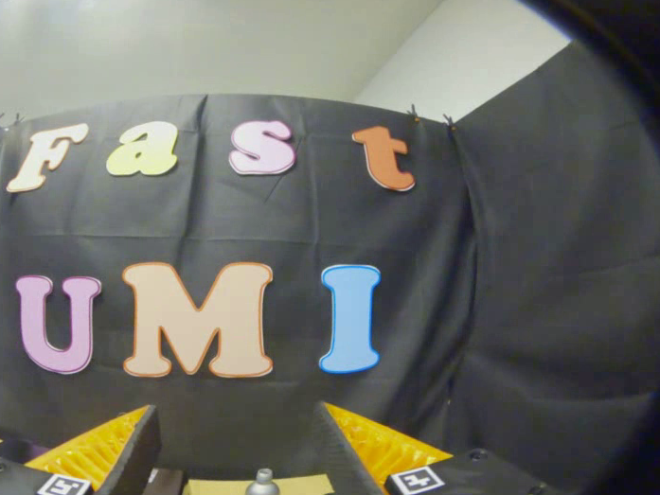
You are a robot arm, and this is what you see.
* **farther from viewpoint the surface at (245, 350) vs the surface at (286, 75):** The surface at (286, 75).
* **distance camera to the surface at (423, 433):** 73.4 cm.
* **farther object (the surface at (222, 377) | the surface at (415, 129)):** The surface at (415, 129).
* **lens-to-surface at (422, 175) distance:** 96.9 cm.
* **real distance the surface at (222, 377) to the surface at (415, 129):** 110.9 cm.
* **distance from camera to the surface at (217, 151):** 81.0 cm.
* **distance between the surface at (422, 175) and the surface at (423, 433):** 89.1 cm.
